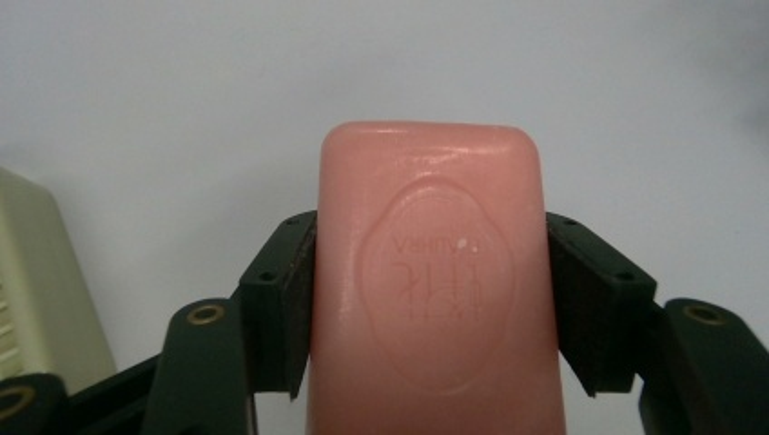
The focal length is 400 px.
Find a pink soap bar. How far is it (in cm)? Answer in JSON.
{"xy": [434, 350], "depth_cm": 7.0}
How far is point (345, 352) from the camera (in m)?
0.070
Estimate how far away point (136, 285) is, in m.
0.165
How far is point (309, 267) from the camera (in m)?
0.076
